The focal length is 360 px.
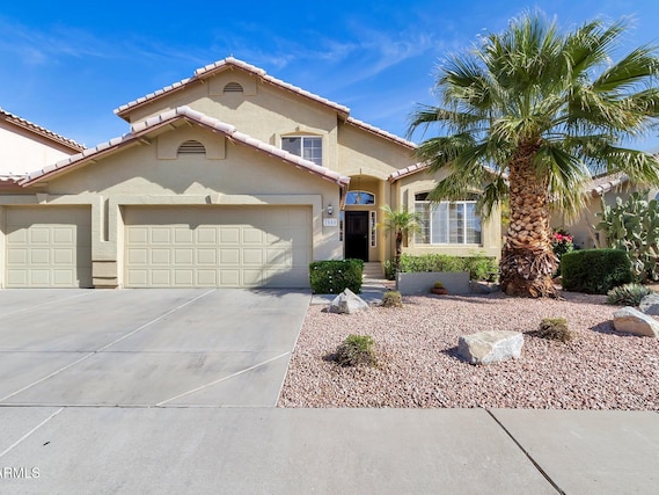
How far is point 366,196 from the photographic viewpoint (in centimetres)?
1613

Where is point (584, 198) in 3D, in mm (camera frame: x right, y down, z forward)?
(6181, -1180, 8721)

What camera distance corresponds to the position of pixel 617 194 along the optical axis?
15552 millimetres

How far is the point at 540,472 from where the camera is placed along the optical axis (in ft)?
8.70

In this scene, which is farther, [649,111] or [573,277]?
[573,277]

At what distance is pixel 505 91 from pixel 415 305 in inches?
210

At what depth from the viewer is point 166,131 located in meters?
10.9

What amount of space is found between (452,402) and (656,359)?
3051mm

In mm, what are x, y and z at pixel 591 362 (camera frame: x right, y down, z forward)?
(3298, 1446, 4529)

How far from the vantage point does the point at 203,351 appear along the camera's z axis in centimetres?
517

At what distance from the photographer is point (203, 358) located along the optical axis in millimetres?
4893

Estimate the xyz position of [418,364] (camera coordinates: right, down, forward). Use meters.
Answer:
(1.13, 1.49, 4.55)

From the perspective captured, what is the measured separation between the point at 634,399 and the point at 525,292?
5457 millimetres

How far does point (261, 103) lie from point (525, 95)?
1019 centimetres

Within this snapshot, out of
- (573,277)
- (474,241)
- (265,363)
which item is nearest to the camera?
(265,363)

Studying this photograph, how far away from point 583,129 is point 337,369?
8161 millimetres

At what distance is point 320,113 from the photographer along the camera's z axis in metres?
14.9

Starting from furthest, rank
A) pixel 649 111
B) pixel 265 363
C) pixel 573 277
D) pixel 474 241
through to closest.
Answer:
pixel 474 241
pixel 573 277
pixel 649 111
pixel 265 363

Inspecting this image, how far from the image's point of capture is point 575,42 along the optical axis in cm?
777

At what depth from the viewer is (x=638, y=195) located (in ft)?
38.9

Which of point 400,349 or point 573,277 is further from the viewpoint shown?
point 573,277

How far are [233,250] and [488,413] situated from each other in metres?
8.94

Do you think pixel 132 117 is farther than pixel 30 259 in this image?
Yes
